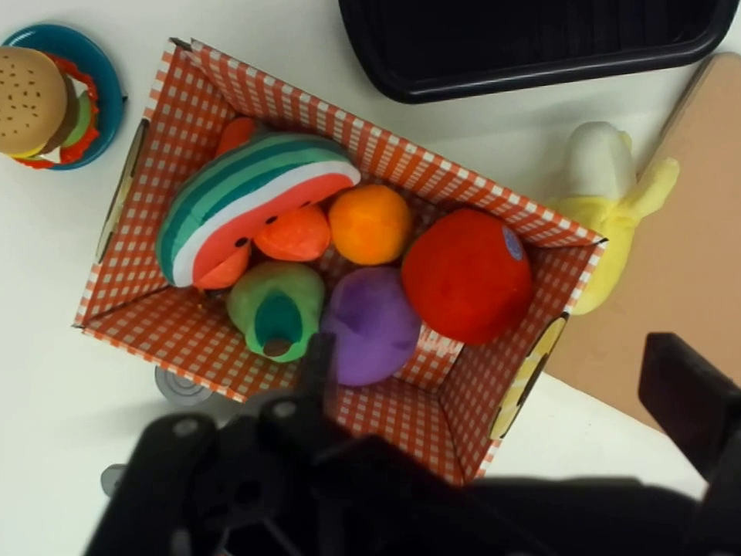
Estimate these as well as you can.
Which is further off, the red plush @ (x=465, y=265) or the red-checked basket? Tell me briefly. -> Probably the red-checked basket.
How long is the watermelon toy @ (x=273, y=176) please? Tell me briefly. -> Estimated 4.7 inches.
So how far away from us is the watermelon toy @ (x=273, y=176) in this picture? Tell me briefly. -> About 12.2 inches.
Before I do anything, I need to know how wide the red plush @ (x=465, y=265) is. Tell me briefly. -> Probably around 2.9 inches.
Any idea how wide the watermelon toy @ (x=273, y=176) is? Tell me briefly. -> roughly 1.8 inches
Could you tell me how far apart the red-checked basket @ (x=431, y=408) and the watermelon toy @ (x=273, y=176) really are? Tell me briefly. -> approx 8.0 inches
